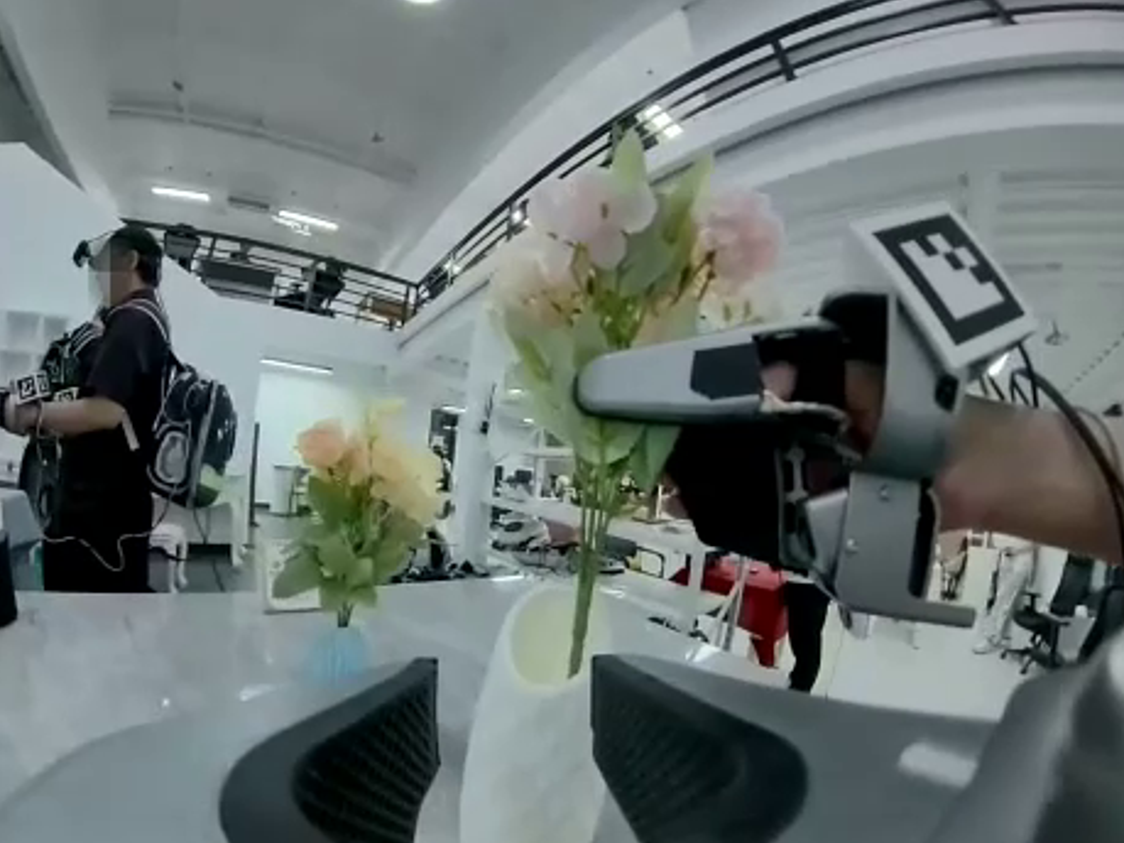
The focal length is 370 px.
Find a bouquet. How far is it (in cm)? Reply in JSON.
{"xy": [370, 481], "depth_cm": 29.1}
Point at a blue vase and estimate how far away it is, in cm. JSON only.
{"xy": [336, 655], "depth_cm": 25.6}
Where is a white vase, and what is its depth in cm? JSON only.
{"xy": [532, 790], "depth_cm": 13.7}
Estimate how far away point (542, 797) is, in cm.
13.6
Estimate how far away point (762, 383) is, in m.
0.112
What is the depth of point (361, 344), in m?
4.804
